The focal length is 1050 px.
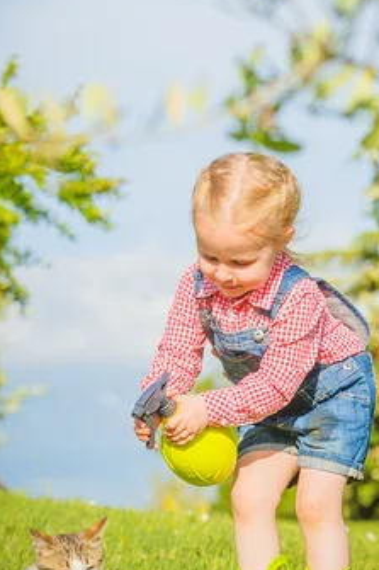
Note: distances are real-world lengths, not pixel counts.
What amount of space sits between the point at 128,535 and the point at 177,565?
0.97 metres

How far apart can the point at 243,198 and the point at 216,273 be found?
302 mm

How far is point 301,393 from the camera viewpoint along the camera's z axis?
4.28 m

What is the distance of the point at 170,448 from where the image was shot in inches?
162

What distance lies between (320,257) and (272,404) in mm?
7557

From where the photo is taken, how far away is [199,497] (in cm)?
1297

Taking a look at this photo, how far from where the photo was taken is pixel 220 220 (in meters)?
3.88

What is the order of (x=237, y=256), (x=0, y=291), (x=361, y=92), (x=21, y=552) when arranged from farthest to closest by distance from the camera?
(x=0, y=291), (x=21, y=552), (x=237, y=256), (x=361, y=92)

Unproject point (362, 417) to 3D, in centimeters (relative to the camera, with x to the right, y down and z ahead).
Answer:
(71, 54, 428)

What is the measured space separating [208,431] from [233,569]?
7.16ft

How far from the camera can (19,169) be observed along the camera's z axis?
866cm

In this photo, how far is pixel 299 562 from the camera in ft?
21.6

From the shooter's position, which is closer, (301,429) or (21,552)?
(301,429)

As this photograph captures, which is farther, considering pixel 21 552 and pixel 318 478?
pixel 21 552

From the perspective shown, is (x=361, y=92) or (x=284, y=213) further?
(x=284, y=213)

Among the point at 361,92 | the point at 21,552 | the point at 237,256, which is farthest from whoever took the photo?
the point at 21,552

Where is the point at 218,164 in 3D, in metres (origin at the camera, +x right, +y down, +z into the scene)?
(0.11, -0.48, 4.13)

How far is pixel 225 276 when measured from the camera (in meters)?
3.96

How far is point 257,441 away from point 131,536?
262cm

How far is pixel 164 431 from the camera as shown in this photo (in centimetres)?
411

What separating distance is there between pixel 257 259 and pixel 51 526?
3646 mm

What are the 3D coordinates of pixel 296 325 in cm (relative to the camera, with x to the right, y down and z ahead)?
(41, 16, 403)

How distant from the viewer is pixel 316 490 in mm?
4169
